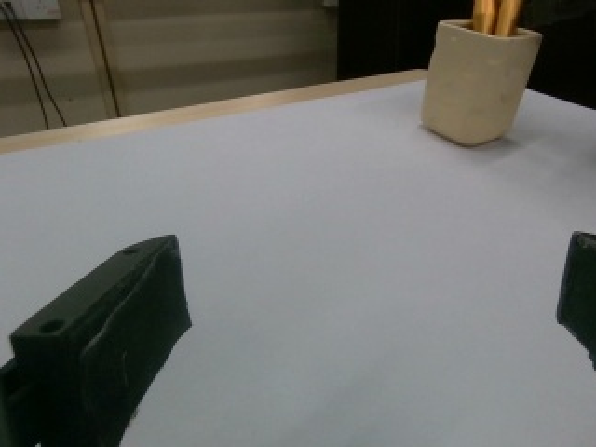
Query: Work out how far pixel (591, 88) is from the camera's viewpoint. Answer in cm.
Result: 86.4 cm.
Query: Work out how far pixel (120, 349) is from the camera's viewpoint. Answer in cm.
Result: 6.9 cm.
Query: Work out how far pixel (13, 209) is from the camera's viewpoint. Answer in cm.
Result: 29.2 cm.
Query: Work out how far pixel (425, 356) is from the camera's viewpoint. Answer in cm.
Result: 19.8 cm.
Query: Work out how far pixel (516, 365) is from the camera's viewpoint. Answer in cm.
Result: 19.4 cm.
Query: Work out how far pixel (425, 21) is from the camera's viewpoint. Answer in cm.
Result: 127.1 cm.
